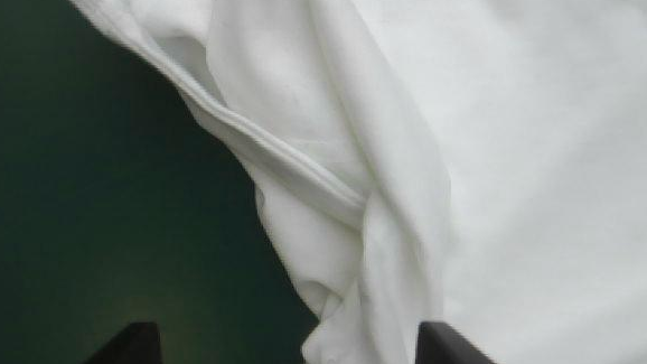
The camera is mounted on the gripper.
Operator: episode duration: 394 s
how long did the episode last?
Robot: The episode lasted 394 s.
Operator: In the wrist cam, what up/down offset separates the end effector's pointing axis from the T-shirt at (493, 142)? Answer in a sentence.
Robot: In end-effector coordinates, the vertical delta from the gripper's pointing axis to the T-shirt at (493, 142) is 0.026 m up.
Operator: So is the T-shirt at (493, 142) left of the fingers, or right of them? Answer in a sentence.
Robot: In the photo, the T-shirt at (493, 142) is found to the right of the gripper.
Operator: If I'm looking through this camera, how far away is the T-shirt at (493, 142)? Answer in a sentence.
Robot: The distance between the camera and the T-shirt at (493, 142) comes out to 0.199 m.
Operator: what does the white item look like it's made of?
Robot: It looks like soft woven or knit fabric.
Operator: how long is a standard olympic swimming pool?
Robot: 50 metres
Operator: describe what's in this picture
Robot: A rumpled white cloth with a stitched edge lies over a dark green surface, with two dark gripper tips at the bottom of the frame.
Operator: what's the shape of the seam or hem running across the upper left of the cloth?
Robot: long narrow strip
